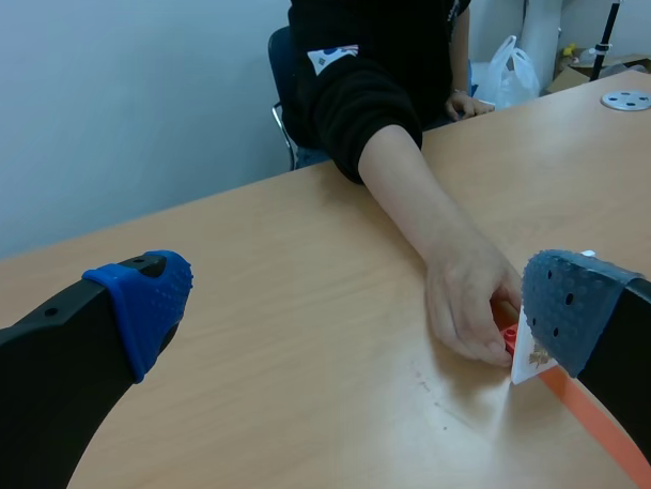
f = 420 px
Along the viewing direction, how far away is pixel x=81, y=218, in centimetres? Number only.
88.6
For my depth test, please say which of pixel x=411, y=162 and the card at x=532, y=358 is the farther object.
pixel x=411, y=162
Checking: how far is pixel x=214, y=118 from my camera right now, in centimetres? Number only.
98.0
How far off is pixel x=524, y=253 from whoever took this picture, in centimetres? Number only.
44.7
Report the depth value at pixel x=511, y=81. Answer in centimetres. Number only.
181.3
